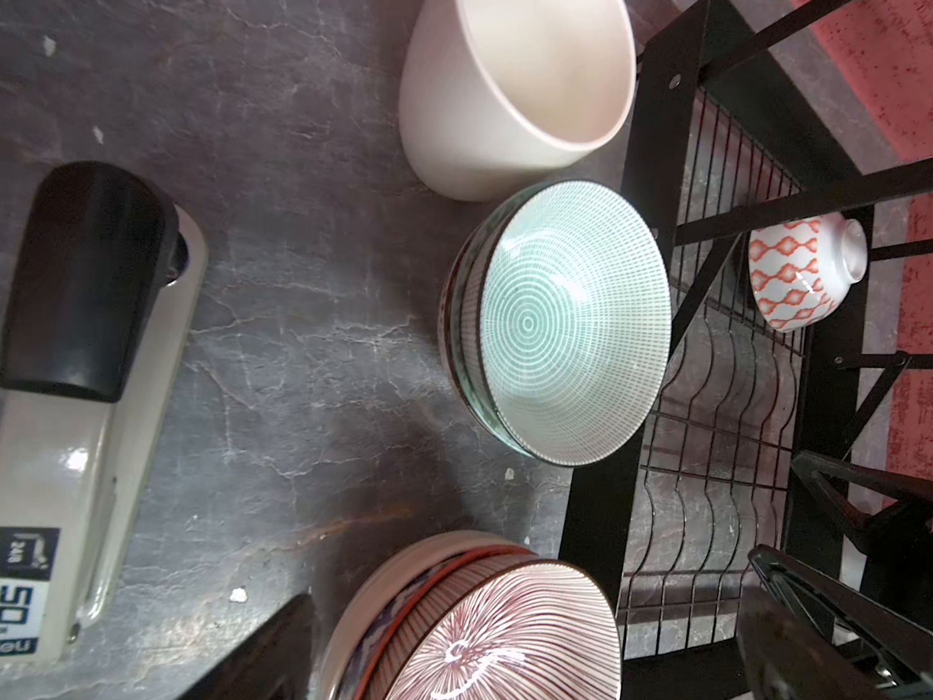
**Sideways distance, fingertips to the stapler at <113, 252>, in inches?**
5 left

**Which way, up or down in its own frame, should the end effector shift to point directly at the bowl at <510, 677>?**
down

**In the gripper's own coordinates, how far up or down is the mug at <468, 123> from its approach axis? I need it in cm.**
9 up

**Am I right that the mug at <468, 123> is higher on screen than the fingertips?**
Yes.

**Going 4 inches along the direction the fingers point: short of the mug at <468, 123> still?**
Yes.

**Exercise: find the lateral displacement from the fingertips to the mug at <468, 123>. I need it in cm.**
2 left

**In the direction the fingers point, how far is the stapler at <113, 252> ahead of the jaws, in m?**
0.06

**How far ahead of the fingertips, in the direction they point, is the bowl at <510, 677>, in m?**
0.06

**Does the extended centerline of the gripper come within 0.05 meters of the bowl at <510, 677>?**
No.

